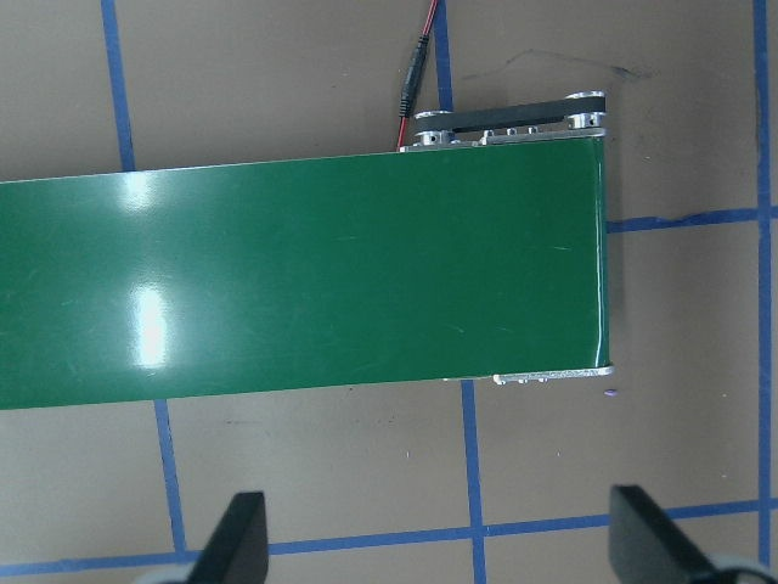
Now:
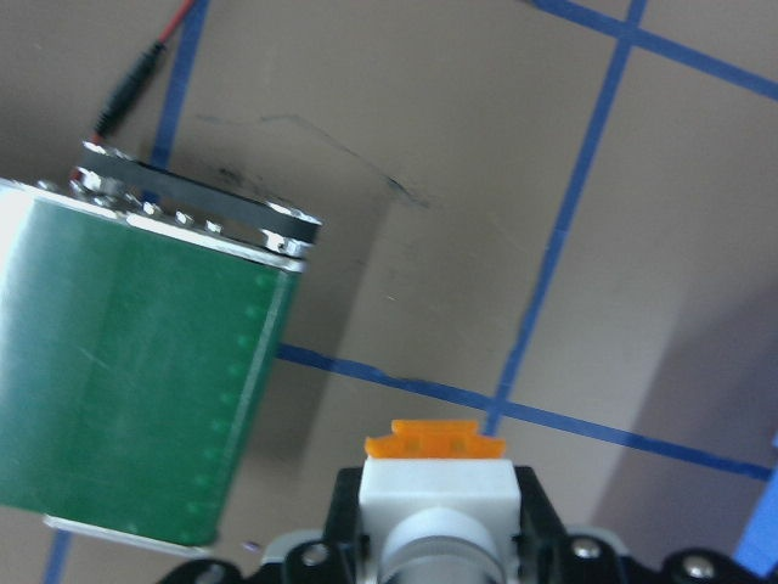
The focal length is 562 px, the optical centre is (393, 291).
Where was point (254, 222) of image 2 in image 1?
[561, 112]
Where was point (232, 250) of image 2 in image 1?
[556, 136]
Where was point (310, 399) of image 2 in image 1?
[614, 260]
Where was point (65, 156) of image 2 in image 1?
[385, 144]
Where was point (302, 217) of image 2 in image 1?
[593, 94]
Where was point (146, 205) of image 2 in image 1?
[485, 132]
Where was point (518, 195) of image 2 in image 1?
[717, 38]
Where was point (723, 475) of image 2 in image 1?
out of view
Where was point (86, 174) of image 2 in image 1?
[424, 135]
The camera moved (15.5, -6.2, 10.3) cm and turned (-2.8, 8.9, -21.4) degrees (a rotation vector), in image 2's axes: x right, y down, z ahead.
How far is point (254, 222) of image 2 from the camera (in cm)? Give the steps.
In image 1: (561, 112)
Lens distortion: small
Without the rotation = (561, 112) rotated by (2.8, -8.9, 21.4) degrees = (529, 146)
Shift in x = 529 - 254 = 275 px
Pixels from centre = 529 - 393 = 136 px
Depth = (focal length · move right - pixels from centre · move ahead) / shift = (562 · 15.5 - 136 · 10.3) / 275 = (8711 - 1400.8) / 275 = 7310.2 / 275 = 26.6 cm
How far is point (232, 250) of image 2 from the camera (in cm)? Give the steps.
In image 1: (556, 136)
Lens distortion: small
Without the rotation = (556, 136) rotated by (2.8, -8.9, 21.4) degrees = (516, 166)
Shift in x = 516 - 232 = 284 px
Pixels from centre = 516 - 393 = 123 px
Depth = (focal length · move right - pixels from centre · move ahead) / shift = (562 · 15.5 - 123 · 10.3) / 284 = (8711 - 1266.9) / 284 = 7444.1 / 284 = 26.2 cm
